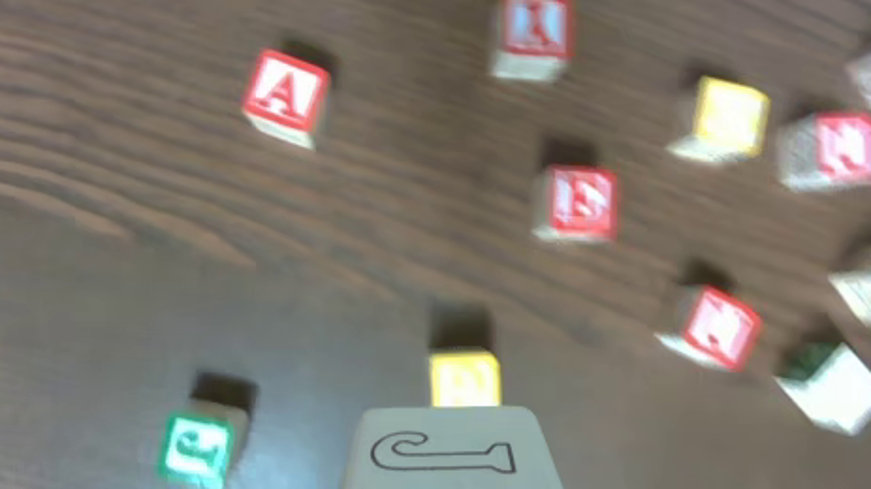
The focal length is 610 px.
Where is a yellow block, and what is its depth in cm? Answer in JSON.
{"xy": [463, 369], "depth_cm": 28.3}
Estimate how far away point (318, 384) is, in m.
0.306
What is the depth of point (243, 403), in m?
0.302
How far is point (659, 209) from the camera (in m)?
0.322
